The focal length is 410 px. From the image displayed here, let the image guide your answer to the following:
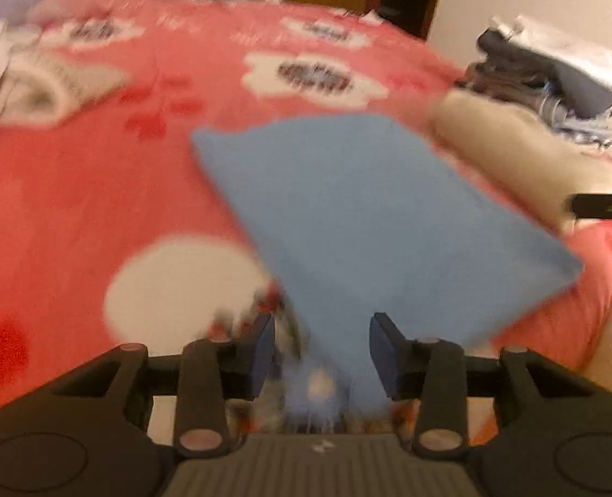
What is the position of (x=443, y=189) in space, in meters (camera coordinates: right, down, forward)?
(0.126, -0.053, 0.357)

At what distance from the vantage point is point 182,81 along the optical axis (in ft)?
1.69

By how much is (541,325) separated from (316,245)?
0.587 ft

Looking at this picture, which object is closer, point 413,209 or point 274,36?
point 413,209

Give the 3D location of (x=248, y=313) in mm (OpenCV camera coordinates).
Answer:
(-32, 37, 227)

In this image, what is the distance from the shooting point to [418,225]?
1.010 ft

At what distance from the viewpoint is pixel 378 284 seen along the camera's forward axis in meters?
0.26

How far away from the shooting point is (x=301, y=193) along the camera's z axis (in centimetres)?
31.5

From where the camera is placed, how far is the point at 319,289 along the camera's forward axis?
0.24m

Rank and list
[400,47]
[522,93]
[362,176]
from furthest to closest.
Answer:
[400,47], [522,93], [362,176]

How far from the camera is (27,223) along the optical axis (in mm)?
245

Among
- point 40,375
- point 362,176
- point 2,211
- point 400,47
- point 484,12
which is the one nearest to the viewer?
point 40,375

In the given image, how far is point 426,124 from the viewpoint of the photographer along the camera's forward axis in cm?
52.1

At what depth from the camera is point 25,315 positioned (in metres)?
0.19

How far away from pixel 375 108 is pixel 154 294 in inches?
17.00

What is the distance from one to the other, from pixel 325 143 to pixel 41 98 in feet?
1.07

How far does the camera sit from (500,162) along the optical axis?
39.4 cm

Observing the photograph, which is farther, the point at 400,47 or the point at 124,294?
the point at 400,47

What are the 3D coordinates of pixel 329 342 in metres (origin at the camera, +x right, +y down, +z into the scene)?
(0.013, 0.051, 0.215)

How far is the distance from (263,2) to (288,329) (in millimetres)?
1311

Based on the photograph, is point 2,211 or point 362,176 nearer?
point 2,211

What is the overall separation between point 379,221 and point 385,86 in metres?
0.43

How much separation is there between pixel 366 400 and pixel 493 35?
0.65 meters
